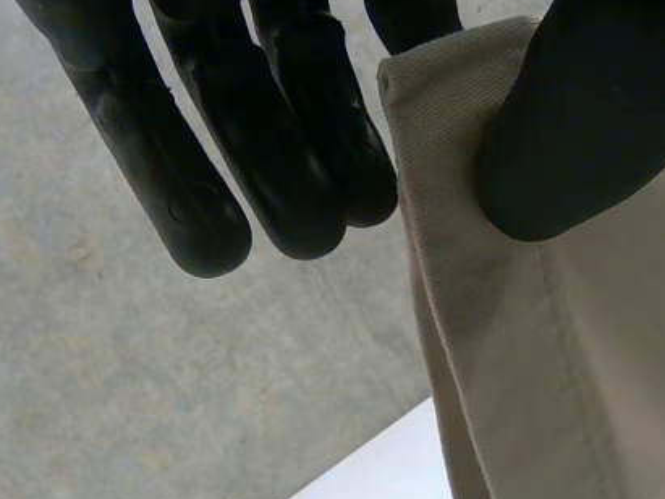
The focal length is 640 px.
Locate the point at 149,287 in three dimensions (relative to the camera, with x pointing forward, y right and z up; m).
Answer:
(0.794, -0.223, -0.047)

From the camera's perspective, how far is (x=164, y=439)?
80.9 centimetres

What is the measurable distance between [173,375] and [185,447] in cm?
9.7

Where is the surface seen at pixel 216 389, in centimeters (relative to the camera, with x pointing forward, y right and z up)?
(82.5, -14.9, -18.1)

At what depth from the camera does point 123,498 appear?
797 millimetres

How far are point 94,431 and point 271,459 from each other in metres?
0.23

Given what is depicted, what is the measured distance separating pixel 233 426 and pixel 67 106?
0.44 meters

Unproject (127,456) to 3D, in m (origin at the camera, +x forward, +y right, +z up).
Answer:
(0.797, -0.253, -0.256)

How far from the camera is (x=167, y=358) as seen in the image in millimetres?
805

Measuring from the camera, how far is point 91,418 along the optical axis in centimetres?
78.3

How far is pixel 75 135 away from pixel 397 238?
426 millimetres

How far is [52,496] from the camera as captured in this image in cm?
77.6

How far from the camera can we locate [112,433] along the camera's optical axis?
0.79m

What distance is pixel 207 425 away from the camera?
826 mm

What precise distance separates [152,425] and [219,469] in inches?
4.14

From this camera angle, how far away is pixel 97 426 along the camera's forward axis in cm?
78.6

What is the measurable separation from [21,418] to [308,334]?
35.5 centimetres

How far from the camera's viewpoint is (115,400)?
79.0 cm
